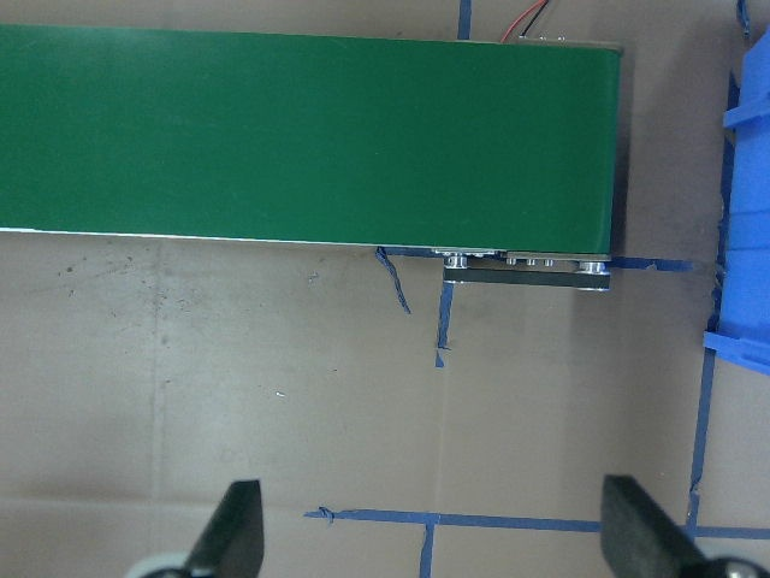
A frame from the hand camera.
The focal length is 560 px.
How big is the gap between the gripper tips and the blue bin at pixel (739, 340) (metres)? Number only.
0.39
